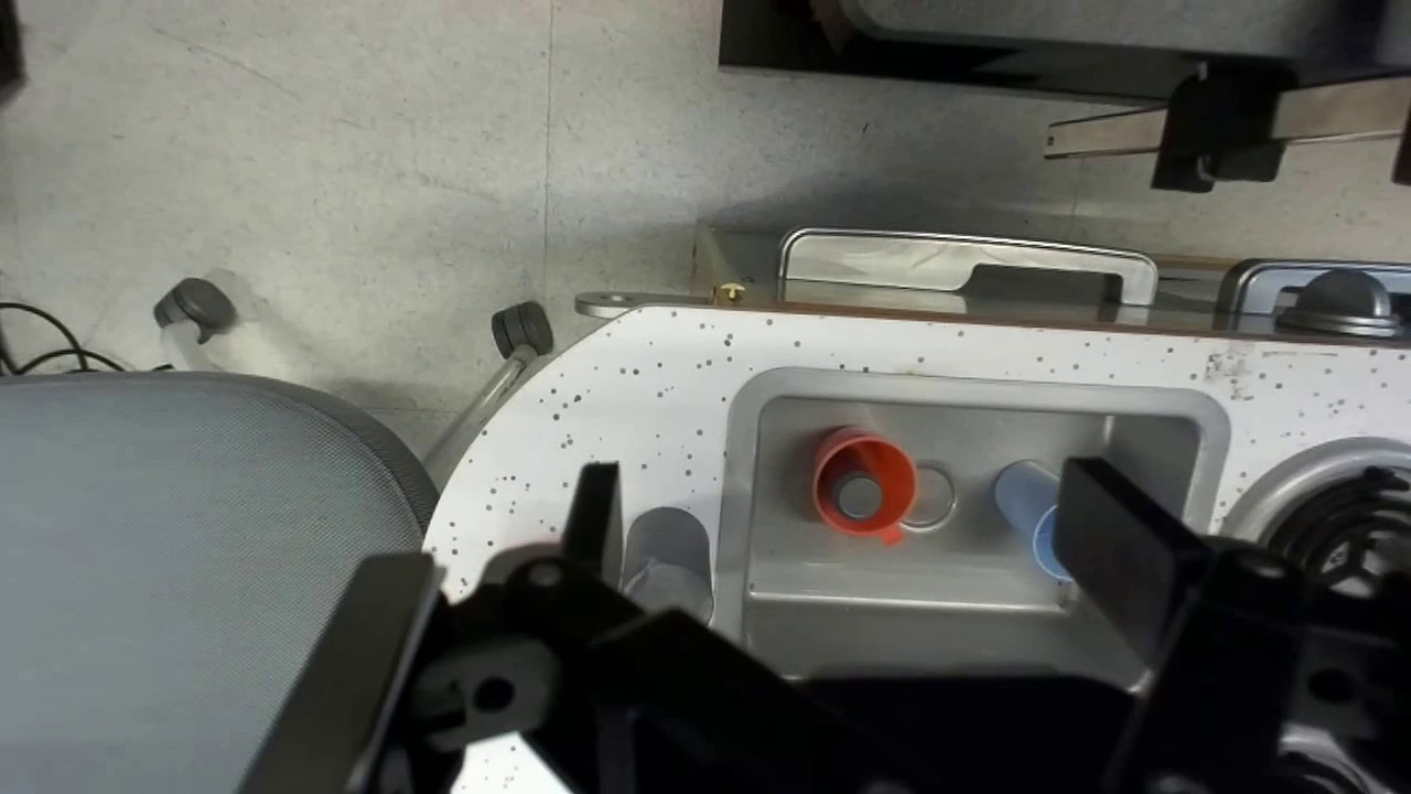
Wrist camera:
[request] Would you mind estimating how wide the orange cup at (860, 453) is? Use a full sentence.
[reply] The orange cup at (860, 453) is roughly 5.7 cm across.
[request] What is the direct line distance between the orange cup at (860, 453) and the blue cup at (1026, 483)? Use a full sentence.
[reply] The straight-line distance between the orange cup at (860, 453) and the blue cup at (1026, 483) is 9.9 cm.
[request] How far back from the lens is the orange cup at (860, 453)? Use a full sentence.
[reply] Along the camera's viewing axis, the orange cup at (860, 453) is 44.7 cm out.
